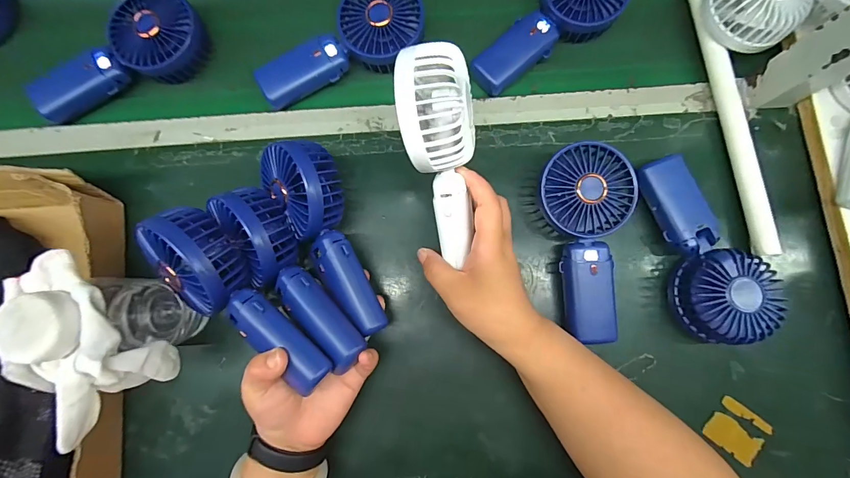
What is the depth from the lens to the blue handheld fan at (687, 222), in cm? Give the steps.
Edge pixels: (638, 169), (771, 334)
Real span across the view ~ 20.1 cm
Apparent span = sqrt((771 - 638)**2 + (334 - 169)**2) = 212 px
Focal length ~ 390 px
Distance = focal length * real span / apparent span = 390 * 20.1 / 212 = 37.0 cm
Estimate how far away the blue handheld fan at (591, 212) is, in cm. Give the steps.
Edge pixels: (587, 141), (587, 344)
Real span across the view ~ 19.3 cm
Apparent span = 344 - 141 = 203 px
Distance = focal length * real span / apparent span = 390 * 19.3 / 203 = 37.1 cm
